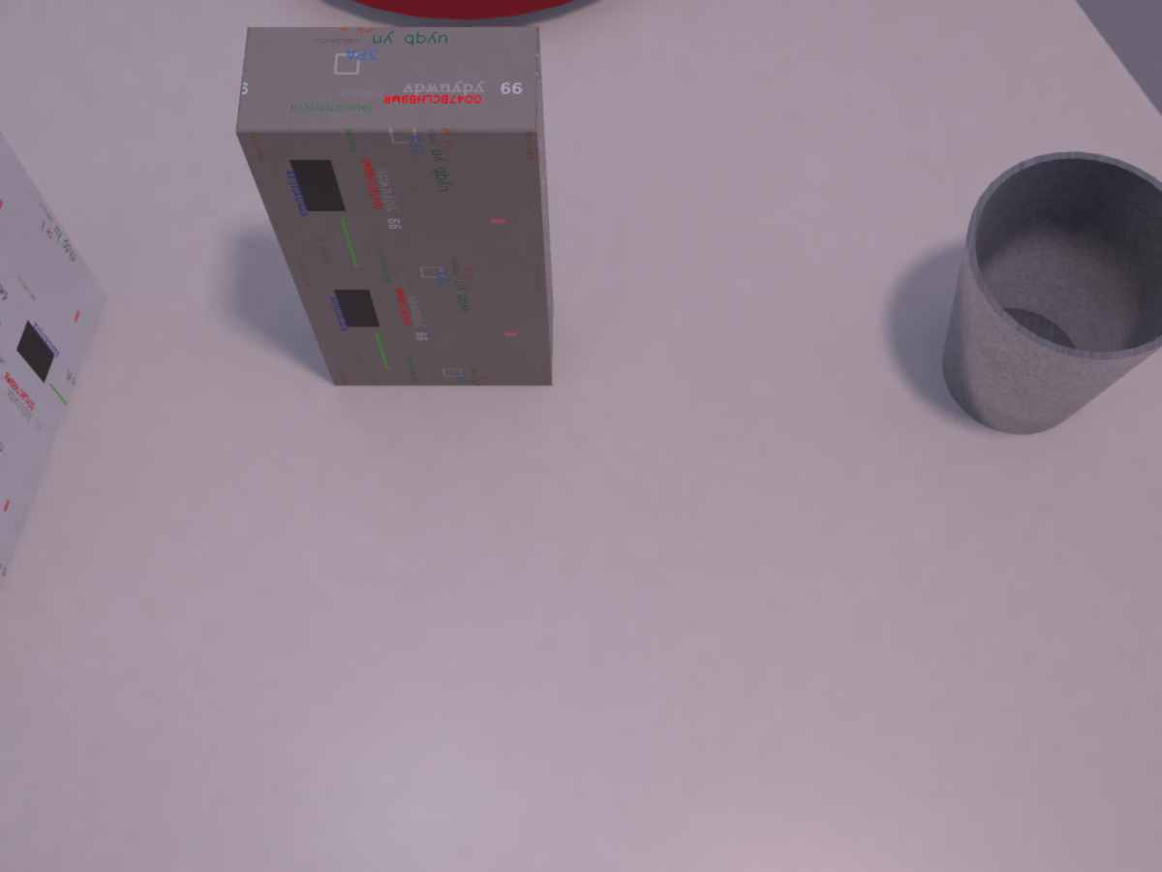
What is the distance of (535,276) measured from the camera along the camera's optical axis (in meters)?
0.531

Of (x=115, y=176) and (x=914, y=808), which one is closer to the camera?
(x=914, y=808)

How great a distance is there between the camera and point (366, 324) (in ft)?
1.858

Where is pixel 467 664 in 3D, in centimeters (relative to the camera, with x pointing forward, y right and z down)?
(57.3, -4.5, 9.1)

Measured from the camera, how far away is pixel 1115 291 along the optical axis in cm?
58.5

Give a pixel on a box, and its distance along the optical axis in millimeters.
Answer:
(408, 197), 481 millimeters

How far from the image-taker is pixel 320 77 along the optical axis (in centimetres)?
45.4

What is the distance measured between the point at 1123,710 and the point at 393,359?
0.323m

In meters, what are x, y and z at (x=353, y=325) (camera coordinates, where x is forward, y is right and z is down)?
(0.567, -0.089, -0.044)

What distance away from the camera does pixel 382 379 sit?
61.3 cm

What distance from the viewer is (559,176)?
2.167 ft

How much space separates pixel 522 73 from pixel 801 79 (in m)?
0.263

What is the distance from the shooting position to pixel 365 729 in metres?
0.563

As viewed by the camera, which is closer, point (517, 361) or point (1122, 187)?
point (1122, 187)

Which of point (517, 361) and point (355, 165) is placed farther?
point (517, 361)

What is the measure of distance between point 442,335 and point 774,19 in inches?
9.78

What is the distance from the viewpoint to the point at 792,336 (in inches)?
24.73

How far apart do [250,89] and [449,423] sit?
197 mm
